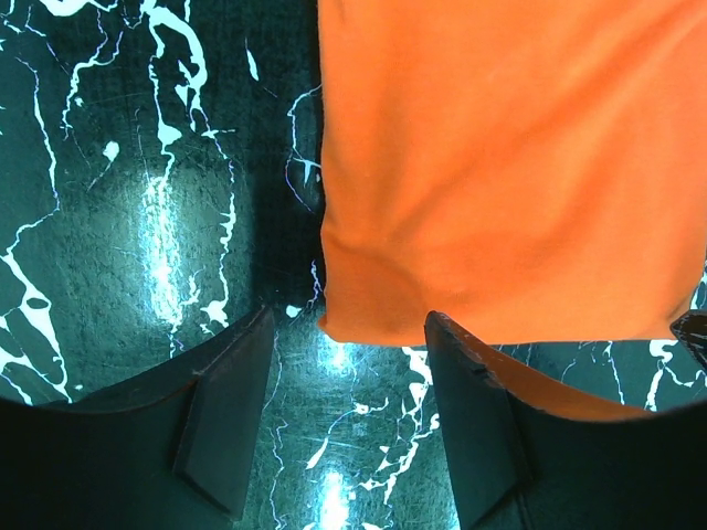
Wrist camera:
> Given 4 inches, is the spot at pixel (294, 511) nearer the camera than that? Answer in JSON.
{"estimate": false}
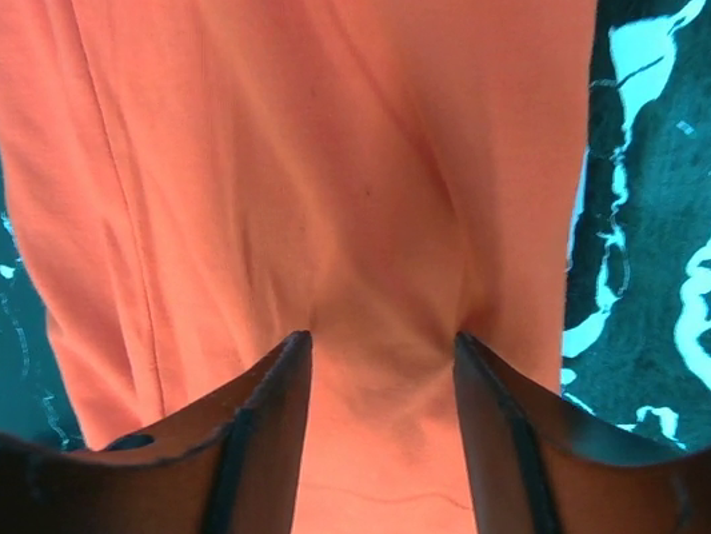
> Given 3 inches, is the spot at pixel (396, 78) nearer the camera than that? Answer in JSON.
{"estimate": false}
